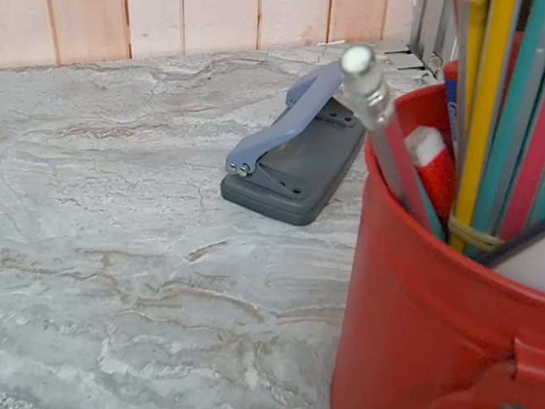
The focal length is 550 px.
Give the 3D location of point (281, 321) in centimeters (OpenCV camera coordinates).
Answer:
(0.2, 5.0, 27.2)

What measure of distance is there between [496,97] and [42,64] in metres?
0.43

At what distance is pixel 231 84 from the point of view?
434 mm

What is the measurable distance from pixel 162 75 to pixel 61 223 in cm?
17.3

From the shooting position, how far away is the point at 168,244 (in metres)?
0.30

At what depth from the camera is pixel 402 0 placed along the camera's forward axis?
49.5 cm

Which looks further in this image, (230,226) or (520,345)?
(230,226)

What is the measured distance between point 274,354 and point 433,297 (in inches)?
4.69

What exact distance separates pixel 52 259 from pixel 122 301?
1.96 inches

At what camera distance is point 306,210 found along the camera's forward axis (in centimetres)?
31.2

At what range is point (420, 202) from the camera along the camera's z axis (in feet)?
0.53

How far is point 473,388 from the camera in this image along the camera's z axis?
0.16 meters

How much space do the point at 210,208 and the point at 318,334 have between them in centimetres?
9.9

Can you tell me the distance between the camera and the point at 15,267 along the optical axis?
286 millimetres

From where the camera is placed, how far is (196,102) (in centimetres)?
41.3

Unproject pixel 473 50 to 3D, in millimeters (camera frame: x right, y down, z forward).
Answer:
(54, -40, 151)

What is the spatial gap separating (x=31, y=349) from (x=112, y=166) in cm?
13.0

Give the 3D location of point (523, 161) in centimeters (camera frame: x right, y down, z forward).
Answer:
(6.6, -1.2, 15.2)

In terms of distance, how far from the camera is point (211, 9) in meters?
0.47
